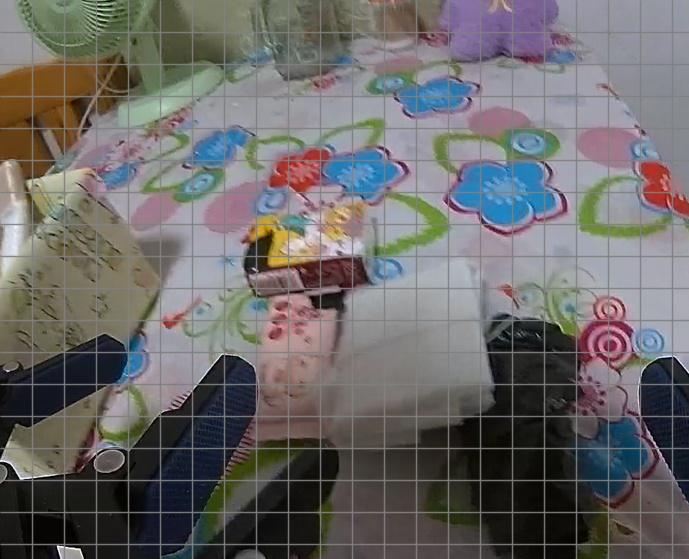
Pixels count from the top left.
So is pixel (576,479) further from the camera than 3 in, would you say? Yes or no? Yes.
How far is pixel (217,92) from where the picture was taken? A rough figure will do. 23 in.
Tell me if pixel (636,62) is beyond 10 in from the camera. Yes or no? Yes.
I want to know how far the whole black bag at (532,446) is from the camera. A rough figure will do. 6 in.
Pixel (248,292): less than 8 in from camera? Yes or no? No.
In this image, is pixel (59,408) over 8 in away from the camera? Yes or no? No.
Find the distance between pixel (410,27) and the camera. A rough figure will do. 21 in.
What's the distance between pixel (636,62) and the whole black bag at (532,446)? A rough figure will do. 26 in.
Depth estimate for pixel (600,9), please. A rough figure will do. 20 in.
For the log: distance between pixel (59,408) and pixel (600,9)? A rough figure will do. 28 in.
